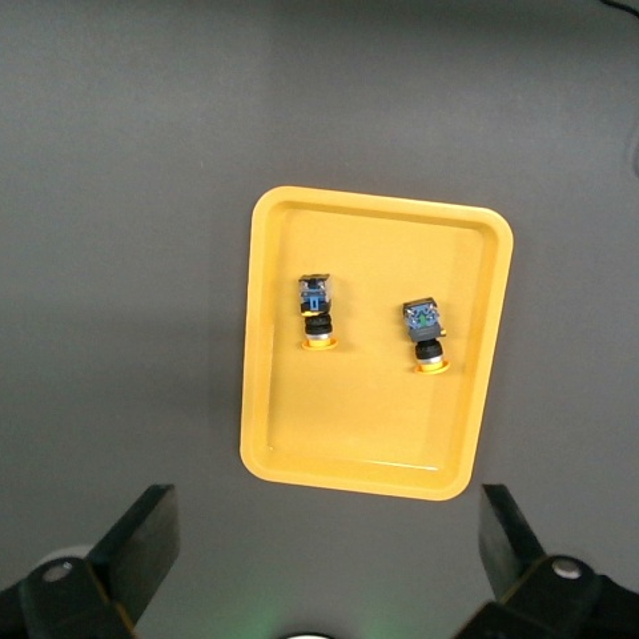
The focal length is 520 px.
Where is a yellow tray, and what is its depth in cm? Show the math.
Position in the image: (344, 418)
Edge pixels: (352, 489), (386, 197)
Size in pixels = sqrt((386 - 352)^2 + (489 - 197)^2) = 294 px
Real size: about 33.3 cm
Depth = focal length * real size / size in pixels = 520 * 33.3 / 294 = 58.9 cm
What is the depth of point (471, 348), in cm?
56.2
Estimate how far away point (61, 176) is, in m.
0.550
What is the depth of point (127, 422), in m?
0.620
